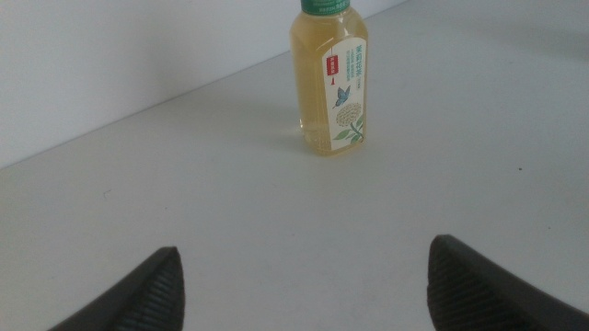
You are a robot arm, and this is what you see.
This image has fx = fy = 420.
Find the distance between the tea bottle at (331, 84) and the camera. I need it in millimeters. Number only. 356
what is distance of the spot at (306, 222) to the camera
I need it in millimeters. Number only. 373
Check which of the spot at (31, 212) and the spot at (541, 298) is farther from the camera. spot at (31, 212)
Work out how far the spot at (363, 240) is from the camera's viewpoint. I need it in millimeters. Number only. 352
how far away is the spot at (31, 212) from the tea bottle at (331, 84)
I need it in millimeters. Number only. 327
